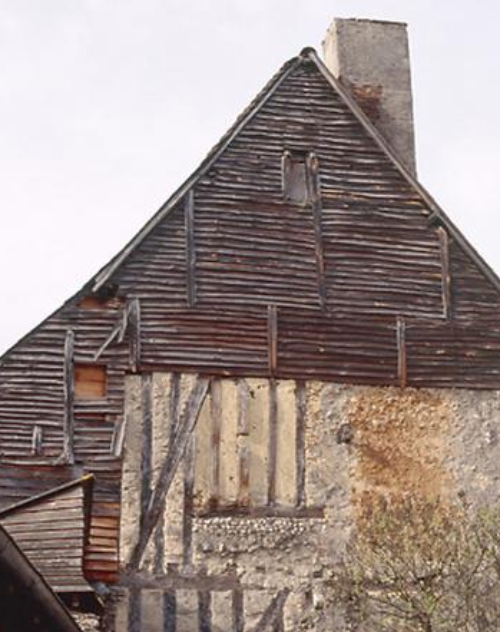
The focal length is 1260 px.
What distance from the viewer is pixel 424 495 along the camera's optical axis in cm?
1397

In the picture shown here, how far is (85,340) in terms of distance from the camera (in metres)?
14.1

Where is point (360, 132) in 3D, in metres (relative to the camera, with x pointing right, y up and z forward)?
(1.36, 2.26, 15.62)

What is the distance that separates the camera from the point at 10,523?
12.7m

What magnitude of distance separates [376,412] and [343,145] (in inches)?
134

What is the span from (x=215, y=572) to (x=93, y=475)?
167 cm

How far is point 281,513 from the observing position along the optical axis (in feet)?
44.7

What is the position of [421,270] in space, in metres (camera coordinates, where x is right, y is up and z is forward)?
(2.07, 0.55, 15.17)

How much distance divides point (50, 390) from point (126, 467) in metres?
1.23

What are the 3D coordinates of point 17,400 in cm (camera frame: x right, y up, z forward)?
(-254, -93, 1377)

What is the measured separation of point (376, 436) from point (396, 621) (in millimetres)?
2341

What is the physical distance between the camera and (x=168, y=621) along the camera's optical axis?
42.0ft

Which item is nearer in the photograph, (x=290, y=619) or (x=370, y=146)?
(x=290, y=619)

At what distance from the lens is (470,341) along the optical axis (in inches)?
587

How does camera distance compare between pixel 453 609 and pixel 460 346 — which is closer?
pixel 453 609

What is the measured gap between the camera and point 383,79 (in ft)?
56.9

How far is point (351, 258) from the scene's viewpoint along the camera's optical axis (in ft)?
49.1

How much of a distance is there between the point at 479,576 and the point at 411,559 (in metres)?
0.81

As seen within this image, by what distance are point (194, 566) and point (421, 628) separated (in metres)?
2.53

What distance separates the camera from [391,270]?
15.1 m

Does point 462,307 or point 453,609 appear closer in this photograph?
point 453,609
